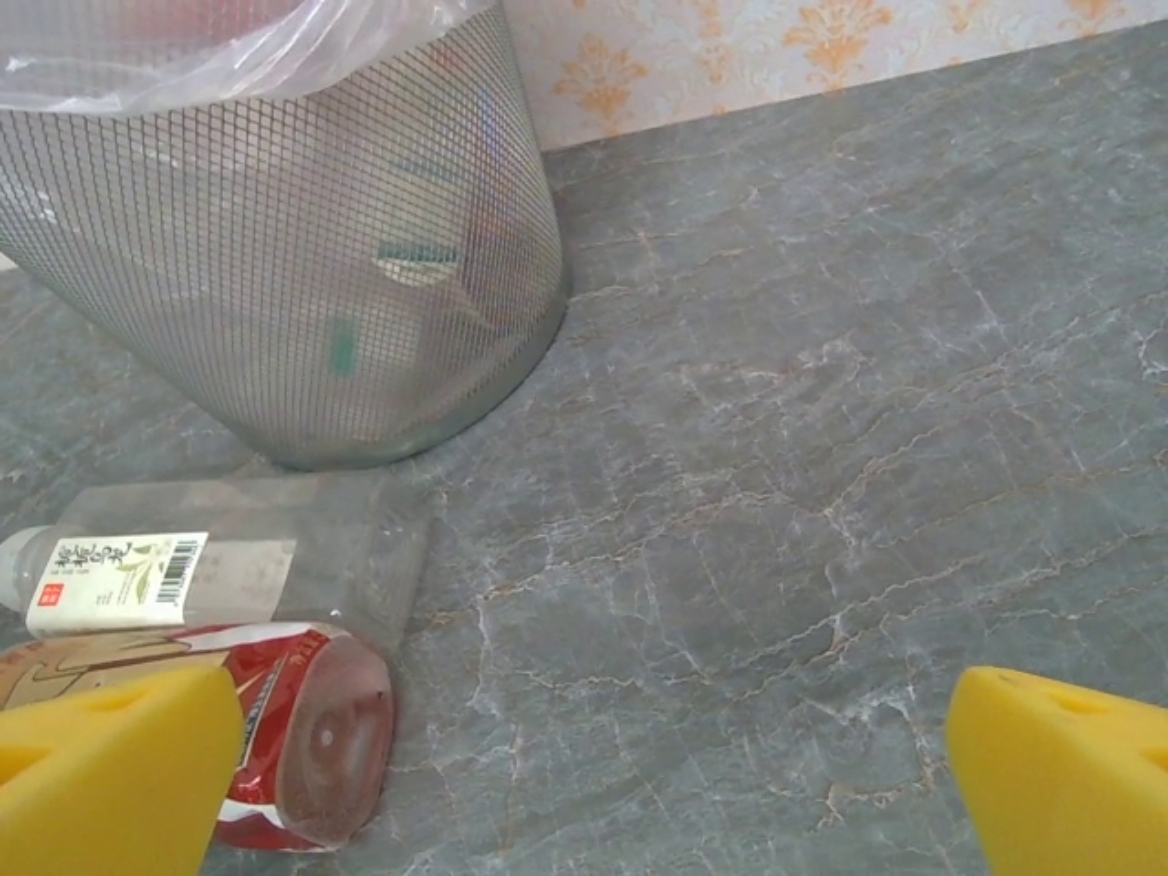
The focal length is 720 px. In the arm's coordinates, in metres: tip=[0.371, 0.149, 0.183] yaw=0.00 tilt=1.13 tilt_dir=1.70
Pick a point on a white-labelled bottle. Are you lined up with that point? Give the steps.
White-labelled bottle: pixel (165, 570)
Where the gripper would land if it went straight down: (734, 859)
Gap right in the image ≈ -0.203 m
Gap up in the image ≈ 0.099 m
Image right, in the arm's axes = (cos(yaw), sin(yaw)) = (cos(0.00), sin(0.00)) = (1.000, 0.000)
Image up, in the arm's axes = (-sin(yaw), cos(yaw)) = (0.000, 1.000)
Move = gap right × image right + gap up × image up = -0.203 × (1.000, 0.000) + 0.099 × (0.000, 1.000) = (-0.203, 0.099) m
New position = tip + move = (0.371, 0.149) + (-0.203, 0.099) = (0.168, 0.248) m
Distance to move = √((-0.203)² + 0.099²) = 0.226 m
Lined up (within 0.02 m)? 0.226 ≥ 0.02, so no
